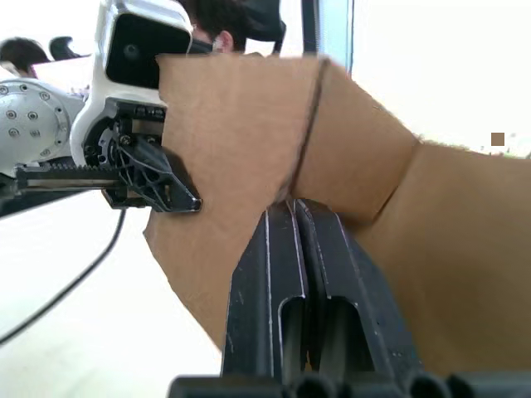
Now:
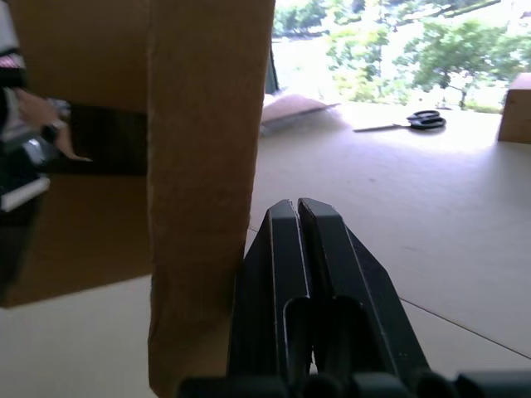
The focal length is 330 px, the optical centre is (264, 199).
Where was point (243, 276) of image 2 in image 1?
on the gripper
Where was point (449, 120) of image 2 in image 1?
out of view
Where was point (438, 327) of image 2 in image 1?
out of view
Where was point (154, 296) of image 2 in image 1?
on the gripper
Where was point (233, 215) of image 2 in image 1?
moved
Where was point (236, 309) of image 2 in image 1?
on the gripper
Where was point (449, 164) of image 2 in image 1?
out of view
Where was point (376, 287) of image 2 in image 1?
on the gripper
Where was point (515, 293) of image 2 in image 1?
out of view
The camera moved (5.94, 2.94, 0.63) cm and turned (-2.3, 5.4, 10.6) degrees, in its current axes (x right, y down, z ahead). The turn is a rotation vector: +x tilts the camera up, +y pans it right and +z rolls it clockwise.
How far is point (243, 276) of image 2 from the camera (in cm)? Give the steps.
In image 1: it moves with the camera, so can't triangulate
Depth by eye ≈ 7.0 cm
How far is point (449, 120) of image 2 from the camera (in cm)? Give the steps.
In image 1: out of view, so can't triangulate
Depth by eye ≈ 49.9 cm
